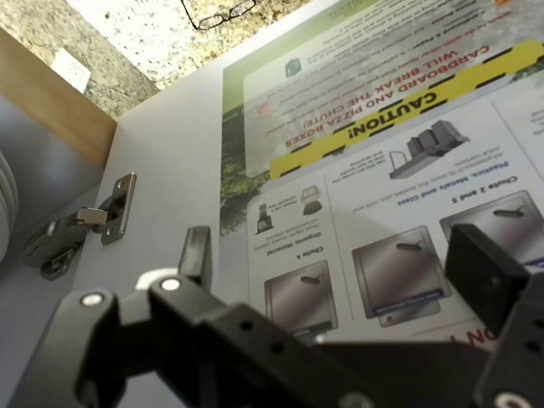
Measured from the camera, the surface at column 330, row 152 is 24.9 cm away.
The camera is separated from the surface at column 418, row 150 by 21.8 cm.
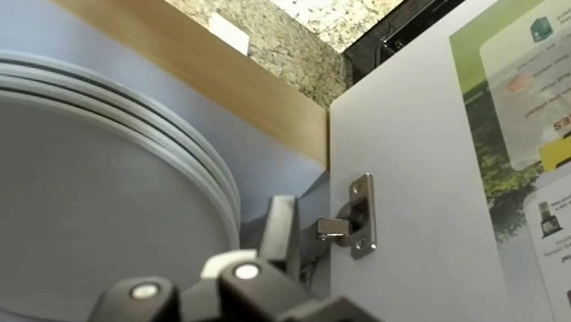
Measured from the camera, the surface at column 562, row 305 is 25.4 cm away.
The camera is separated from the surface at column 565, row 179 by 28.6 cm.
